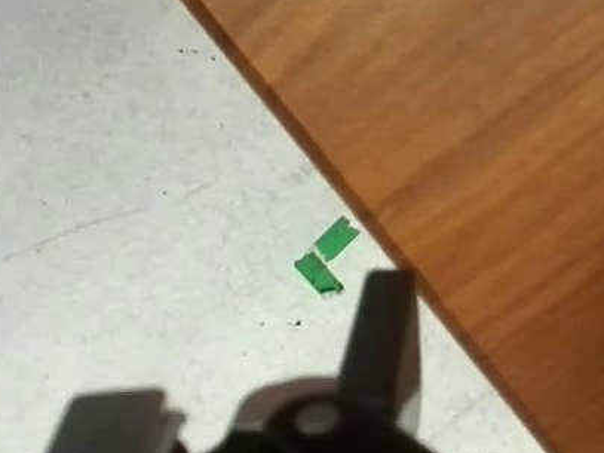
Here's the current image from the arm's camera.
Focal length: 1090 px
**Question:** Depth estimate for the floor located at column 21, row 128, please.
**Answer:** Close to 114.1cm.

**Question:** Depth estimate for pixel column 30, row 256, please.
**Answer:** Close to 116.5cm.

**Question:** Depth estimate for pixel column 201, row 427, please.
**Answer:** Close to 114.2cm.

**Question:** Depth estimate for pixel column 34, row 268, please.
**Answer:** Close to 116.6cm.

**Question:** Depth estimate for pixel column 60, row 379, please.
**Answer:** Close to 118.1cm.

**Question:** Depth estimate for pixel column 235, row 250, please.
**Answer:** Close to 109.3cm.

